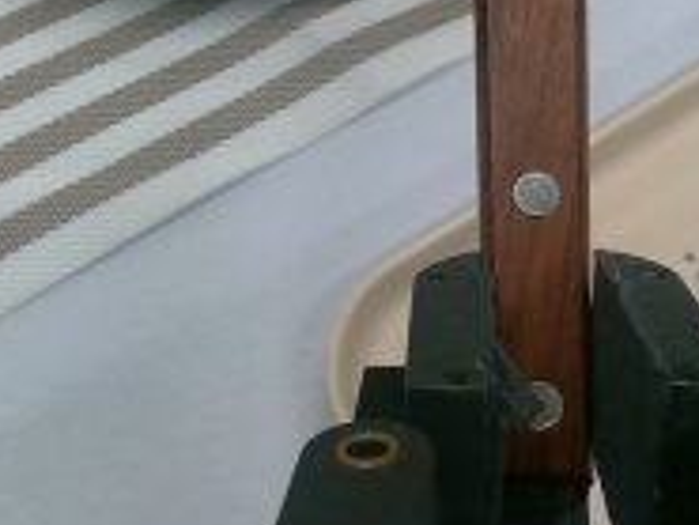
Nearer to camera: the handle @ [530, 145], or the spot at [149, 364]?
the handle @ [530, 145]

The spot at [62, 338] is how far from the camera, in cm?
21.7cm

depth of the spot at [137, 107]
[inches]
9.8in

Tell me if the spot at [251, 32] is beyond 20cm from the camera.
yes

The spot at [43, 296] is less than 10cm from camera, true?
no

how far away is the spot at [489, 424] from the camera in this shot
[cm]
7.5cm

